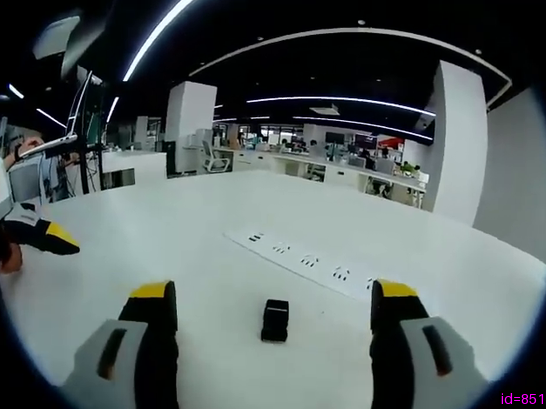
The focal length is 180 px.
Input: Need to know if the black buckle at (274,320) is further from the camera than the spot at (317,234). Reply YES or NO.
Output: NO.
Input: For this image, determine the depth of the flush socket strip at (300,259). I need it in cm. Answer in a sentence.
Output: Judging by eye, the flush socket strip at (300,259) is 21.8 centimeters from the camera.
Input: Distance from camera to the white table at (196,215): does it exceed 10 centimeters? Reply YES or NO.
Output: YES.
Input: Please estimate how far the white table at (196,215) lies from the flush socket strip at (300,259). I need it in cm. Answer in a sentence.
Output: A string stretched from the white table at (196,215) to the flush socket strip at (300,259) would measure 20.7 centimeters.
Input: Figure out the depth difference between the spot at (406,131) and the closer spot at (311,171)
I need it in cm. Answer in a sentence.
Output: In this image, the spot at (406,131) is behind the spot at (311,171) by roughly 70.8 centimeters.
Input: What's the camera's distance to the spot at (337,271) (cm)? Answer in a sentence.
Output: Seen from the camera, the spot at (337,271) lies at a depth of 19.9 centimeters.
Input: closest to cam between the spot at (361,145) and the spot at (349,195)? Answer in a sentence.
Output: Of the spot at (361,145) and the spot at (349,195), the lower depth value goes to the spot at (349,195).
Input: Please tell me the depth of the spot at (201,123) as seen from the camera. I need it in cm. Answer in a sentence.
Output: Seen from the camera, the spot at (201,123) lies at a depth of 417.8 centimeters.
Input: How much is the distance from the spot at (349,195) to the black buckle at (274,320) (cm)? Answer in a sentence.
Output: The straight-line distance between the spot at (349,195) and the black buckle at (274,320) is 57.1 centimeters.
